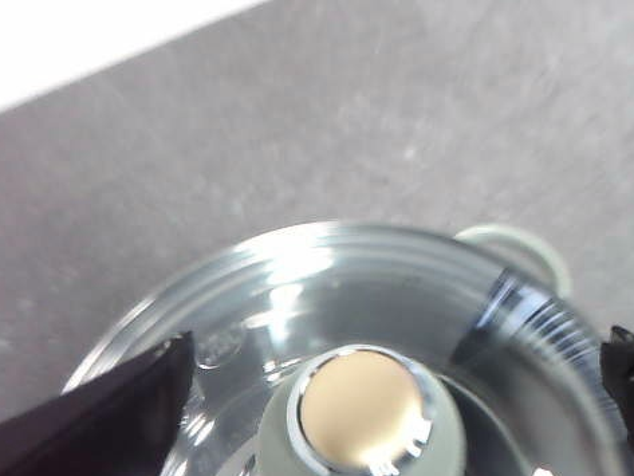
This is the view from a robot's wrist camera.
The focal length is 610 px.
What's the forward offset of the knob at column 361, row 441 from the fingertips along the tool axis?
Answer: 38 mm in the pointing direction.
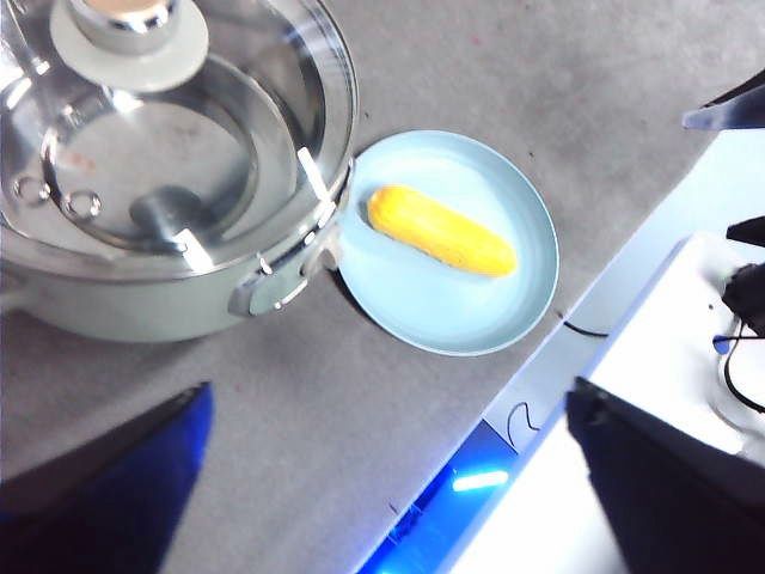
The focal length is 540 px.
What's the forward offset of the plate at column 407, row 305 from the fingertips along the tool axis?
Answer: 285 mm in the pointing direction.
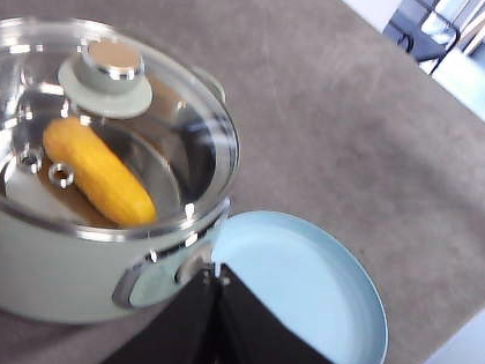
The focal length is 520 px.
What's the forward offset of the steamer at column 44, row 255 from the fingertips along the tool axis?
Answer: 189 mm in the pointing direction.
